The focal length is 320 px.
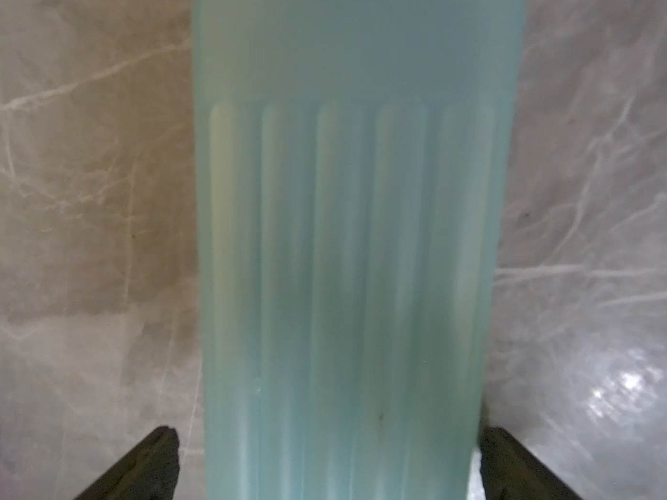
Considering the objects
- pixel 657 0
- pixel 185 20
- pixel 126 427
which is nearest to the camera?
pixel 657 0

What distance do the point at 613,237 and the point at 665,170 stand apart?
1.8 cm

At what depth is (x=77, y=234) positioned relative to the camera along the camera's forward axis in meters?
0.118

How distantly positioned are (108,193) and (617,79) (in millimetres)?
155

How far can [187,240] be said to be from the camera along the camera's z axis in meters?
0.111

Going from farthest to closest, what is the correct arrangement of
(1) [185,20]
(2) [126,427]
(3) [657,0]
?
(2) [126,427] → (1) [185,20] → (3) [657,0]

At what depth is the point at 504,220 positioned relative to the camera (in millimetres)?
92

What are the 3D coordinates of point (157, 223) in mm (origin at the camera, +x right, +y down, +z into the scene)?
(-62, -9, 112)

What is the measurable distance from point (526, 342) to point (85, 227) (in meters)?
0.153

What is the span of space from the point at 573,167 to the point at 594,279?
2.9 cm

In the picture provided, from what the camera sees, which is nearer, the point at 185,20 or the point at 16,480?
the point at 185,20

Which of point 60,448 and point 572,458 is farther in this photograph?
point 60,448

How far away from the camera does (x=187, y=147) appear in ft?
0.348

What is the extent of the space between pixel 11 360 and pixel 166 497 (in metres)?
0.102

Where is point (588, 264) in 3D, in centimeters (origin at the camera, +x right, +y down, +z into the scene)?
(6.9, 0.4, 8.9)

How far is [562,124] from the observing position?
0.087m

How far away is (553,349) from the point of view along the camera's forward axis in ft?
0.307

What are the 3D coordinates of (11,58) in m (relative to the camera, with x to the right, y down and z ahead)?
(-0.116, -0.064, 0.114)

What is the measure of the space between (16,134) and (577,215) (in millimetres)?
188

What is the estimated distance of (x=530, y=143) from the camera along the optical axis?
8.9cm

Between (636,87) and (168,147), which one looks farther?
(168,147)

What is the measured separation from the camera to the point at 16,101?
0.116 metres

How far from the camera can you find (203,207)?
0.347ft
